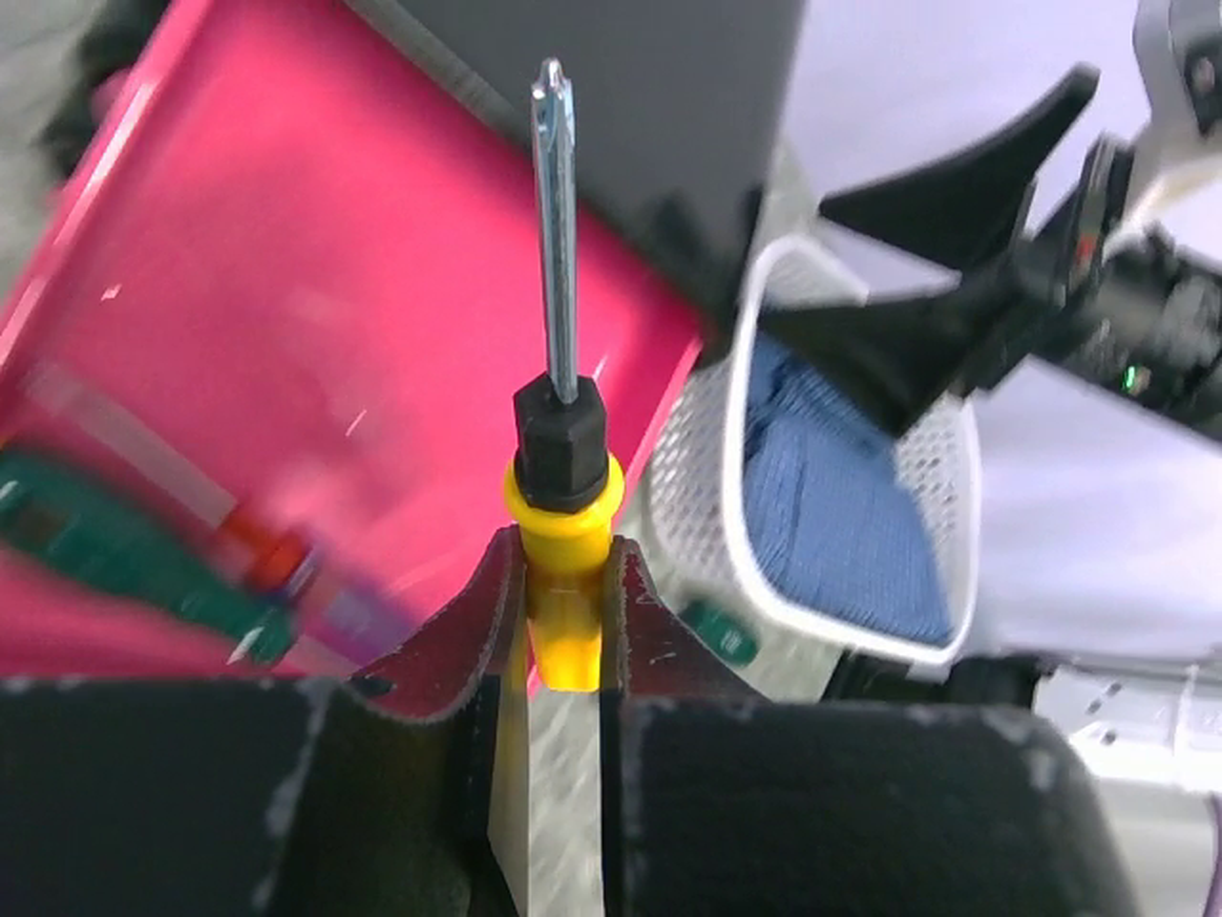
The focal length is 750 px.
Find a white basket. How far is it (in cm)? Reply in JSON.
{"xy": [697, 524], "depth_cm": 42.6}
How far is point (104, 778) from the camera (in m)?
0.03
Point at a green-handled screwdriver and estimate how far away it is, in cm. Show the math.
Pixel: (65, 520)
Endpoints: (118, 596), (160, 523)
Span in pixels = √((160 - 118)² + (596 - 523)²) = 84 px
Physical span ≈ 2.0 cm
Distance = focal length · physical span / span in pixels = 750 · 2.0 / 84 = 17.9 cm
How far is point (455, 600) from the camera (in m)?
0.10
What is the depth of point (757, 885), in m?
0.03
